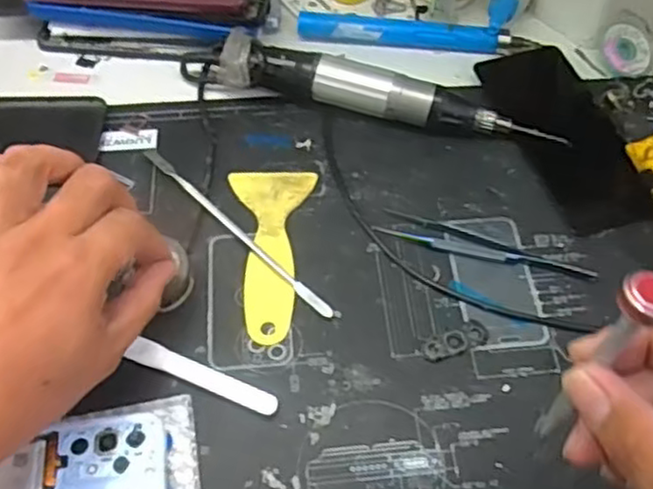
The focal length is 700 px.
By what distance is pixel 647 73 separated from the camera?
1.695ft

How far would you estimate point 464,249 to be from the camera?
42.5 centimetres

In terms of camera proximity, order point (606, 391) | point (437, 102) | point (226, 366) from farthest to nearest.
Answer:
point (437, 102), point (226, 366), point (606, 391)

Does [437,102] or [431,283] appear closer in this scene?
[431,283]

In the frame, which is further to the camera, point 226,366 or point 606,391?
point 226,366

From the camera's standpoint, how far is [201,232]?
1.408ft

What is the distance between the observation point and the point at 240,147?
1.556 ft

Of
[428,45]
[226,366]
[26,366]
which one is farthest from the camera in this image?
[428,45]

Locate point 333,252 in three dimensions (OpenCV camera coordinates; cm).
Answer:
(0.5, 0.5, 42.5)

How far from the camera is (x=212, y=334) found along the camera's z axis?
0.391 metres

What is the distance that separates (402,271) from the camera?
16.44 inches

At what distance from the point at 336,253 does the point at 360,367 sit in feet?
0.252

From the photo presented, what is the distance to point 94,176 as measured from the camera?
330mm

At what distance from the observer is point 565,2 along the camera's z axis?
0.531 m

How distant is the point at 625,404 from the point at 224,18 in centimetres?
38.9

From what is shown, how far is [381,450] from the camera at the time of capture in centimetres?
35.4

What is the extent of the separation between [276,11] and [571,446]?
0.410m

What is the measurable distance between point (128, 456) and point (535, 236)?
10.51 inches

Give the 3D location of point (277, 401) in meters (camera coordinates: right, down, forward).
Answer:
(-0.025, 0.082, 0.367)

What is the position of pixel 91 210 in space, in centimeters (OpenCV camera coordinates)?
(-10.8, -1.6, 32.4)

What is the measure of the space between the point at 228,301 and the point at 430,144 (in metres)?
0.177

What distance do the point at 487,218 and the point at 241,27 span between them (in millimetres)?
222

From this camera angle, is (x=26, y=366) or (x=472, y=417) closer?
(x=26, y=366)
